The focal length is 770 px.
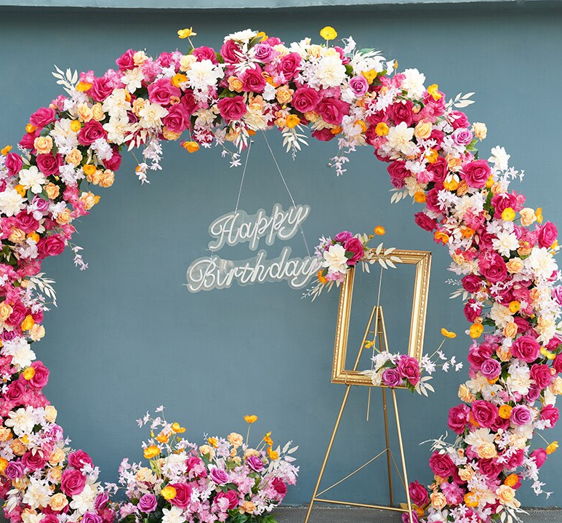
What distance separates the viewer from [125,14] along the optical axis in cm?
413

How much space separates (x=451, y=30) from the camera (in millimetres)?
4167

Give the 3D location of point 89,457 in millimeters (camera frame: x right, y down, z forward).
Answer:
(-919, 937, 3649)

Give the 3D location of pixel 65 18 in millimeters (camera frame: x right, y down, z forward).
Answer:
(-1173, -1320, 4131)

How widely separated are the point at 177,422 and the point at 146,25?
2.15 meters

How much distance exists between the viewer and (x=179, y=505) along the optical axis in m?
3.41

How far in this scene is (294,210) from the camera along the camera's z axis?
4127 mm

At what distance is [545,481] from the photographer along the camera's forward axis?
4055 mm

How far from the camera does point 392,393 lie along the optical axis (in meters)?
3.75

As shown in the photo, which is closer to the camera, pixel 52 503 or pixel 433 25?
pixel 52 503

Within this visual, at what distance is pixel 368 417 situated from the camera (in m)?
4.08

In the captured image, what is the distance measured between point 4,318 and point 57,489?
0.81 m

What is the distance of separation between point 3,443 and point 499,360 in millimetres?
2272

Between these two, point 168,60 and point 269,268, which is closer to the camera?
point 168,60

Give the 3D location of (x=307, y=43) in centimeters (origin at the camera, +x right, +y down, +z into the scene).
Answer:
(12, -100, 349)

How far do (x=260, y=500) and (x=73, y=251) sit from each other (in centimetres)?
163

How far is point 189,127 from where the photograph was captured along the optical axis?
139 inches

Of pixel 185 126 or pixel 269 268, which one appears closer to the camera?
pixel 185 126

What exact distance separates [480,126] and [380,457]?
179cm

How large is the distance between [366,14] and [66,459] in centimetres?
277

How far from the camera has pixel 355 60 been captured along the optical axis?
3459 mm
